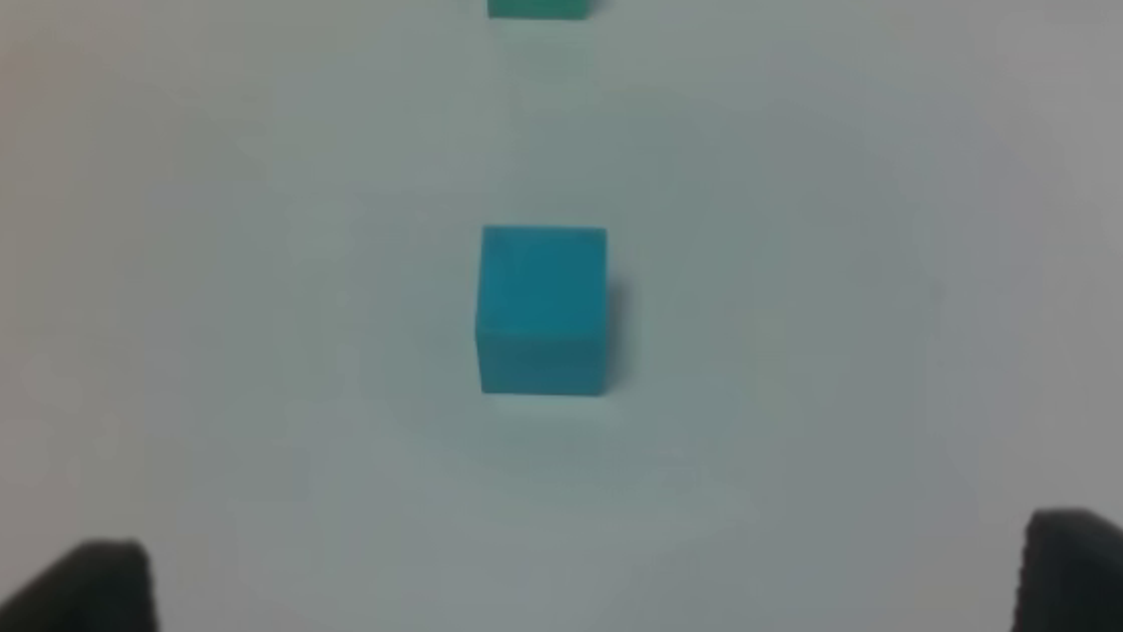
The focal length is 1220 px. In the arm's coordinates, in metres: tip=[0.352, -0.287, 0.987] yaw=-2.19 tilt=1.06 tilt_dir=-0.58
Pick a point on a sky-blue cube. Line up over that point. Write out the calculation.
Sky-blue cube: pixel (544, 309)
Spot straight below the gripper: below the image
Gap right in the image ≈ -0.004 m
Gap up in the image ≈ 0.173 m
Image right, in the arm's axes = (cos(yaw), sin(yaw)) = (cos(-2.19), sin(-2.19)) = (-0.580, -0.814)
Image up, in the arm's axes = (-sin(yaw), cos(yaw)) = (0.814, -0.580)
Move = gap right × image right + gap up × image up = -0.004 × (-0.580, -0.814) + 0.173 × (0.814, -0.580) = (0.143, -0.097) m
New position = tip + move = (0.352, -0.287) + (0.143, -0.097) = (0.495, -0.384) m
Length of the move = √(0.143² + (-0.097)²) = 0.173 m
Lined up to begin with (within 0.02 m)? 0.173 ≥ 0.02, so no
